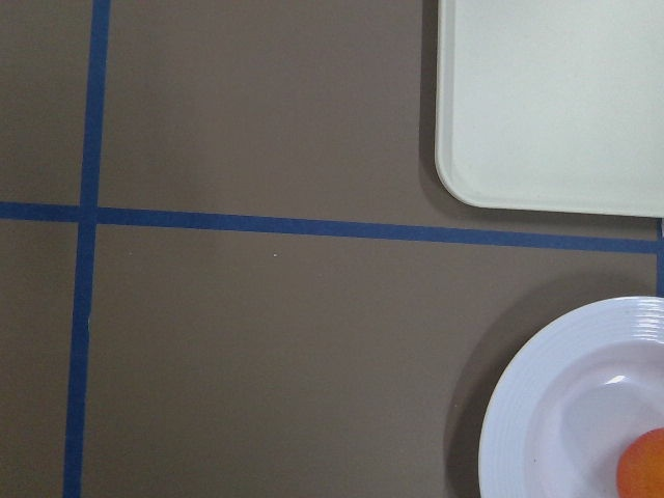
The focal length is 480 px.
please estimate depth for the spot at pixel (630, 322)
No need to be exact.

32 cm

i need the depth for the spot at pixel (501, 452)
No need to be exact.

31 cm

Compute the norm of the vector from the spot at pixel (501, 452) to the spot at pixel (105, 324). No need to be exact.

26 cm

